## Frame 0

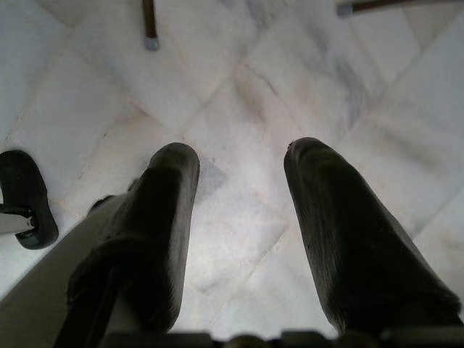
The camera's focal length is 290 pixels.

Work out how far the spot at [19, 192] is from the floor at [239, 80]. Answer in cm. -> Approx. 48.8 centimeters
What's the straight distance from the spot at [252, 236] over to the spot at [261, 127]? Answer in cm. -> Approx. 24.7 centimeters
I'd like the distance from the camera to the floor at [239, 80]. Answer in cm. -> Approx. 62.6 centimeters
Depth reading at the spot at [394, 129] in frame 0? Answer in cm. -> Approx. 69.7 centimeters
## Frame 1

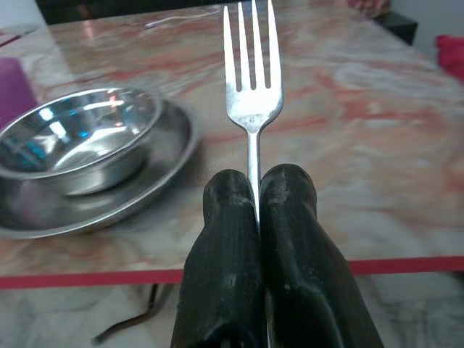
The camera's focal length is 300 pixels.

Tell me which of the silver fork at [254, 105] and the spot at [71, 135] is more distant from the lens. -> The spot at [71, 135]
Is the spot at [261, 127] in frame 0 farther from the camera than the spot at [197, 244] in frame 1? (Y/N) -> Y
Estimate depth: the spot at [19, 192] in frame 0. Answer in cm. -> Approx. 56.1 centimeters
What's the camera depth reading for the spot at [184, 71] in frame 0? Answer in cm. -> Approx. 60.6 centimeters
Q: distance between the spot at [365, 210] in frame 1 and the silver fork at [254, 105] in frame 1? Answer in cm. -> Approx. 14.2 centimeters
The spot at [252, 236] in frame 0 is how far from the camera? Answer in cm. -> Approx. 67.2 centimeters
